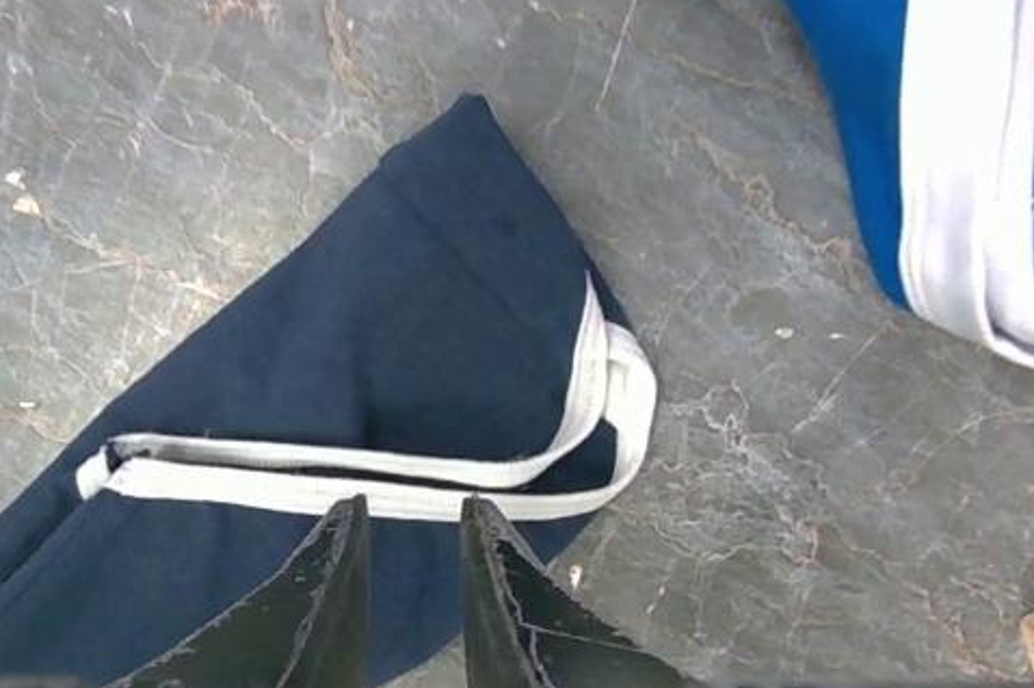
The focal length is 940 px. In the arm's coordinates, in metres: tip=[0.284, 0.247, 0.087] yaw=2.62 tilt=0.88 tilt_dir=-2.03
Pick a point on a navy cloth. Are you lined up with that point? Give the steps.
Navy cloth: pixel (392, 349)
Where the gripper would land if lowered straight down: (438, 481)
Gap right in the picture ≈ -0.011 m
Gap up in the picture ≈ 0.031 m
Picture right, in the arm's axes = (cos(yaw), sin(yaw)) = (cos(2.62), sin(2.62)) = (-0.867, 0.498)
Picture up, in the arm's axes = (-sin(yaw), cos(yaw)) = (-0.498, -0.867)
Move = gap right · picture right + gap up · picture up = -0.011 · (-0.867, 0.498) + 0.031 · (-0.498, -0.867) = (-0.006, -0.032) m
Target = tip + move = (0.284, 0.247) + (-0.006, -0.032) = (0.278, 0.215) m
Distance to move = √((-0.006)² + (-0.032)²) = 0.033 m
Lined up (within 0.02 m)? 0.033 ≥ 0.02, so no
